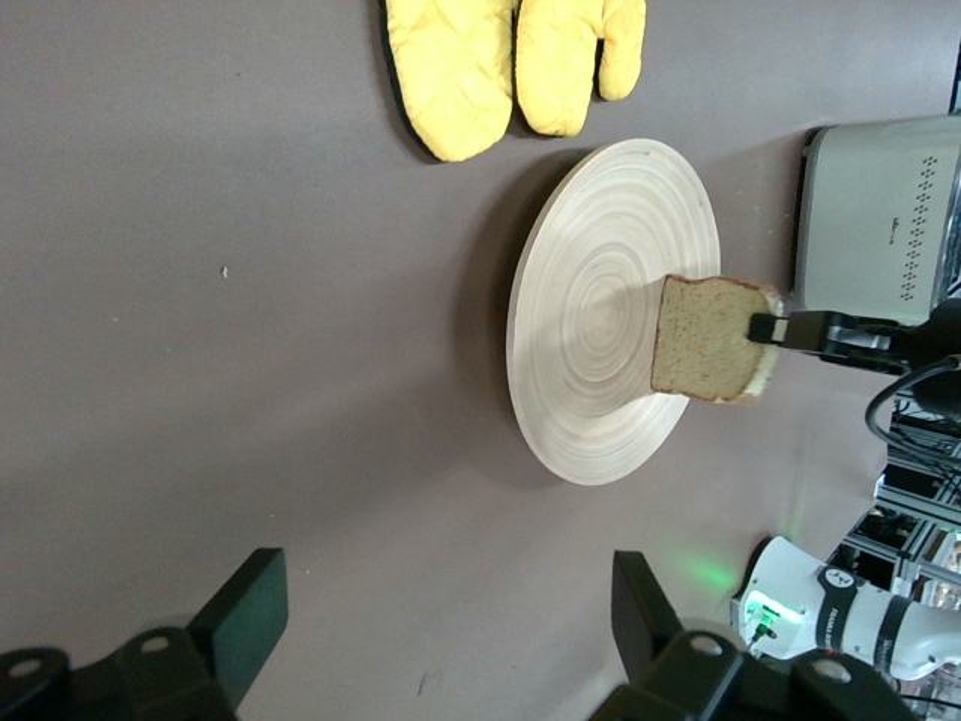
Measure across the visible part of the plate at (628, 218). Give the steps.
Real size: about 28.6 cm
Edges: (567, 479), (648, 140)
Apparent size = sqrt((648 - 567)^2 + (479 - 140)^2) = 349 px
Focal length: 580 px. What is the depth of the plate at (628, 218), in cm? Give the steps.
Distance from the camera = focal length * real size / apparent size = 580 * 28.6 / 349 = 47.5 cm
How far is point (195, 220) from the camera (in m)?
0.30
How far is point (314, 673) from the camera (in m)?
0.41
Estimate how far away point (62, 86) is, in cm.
25.6
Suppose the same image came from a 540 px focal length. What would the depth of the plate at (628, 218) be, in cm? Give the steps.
Distance from the camera = focal length * real size / apparent size = 540 * 28.6 / 349 = 44.3 cm
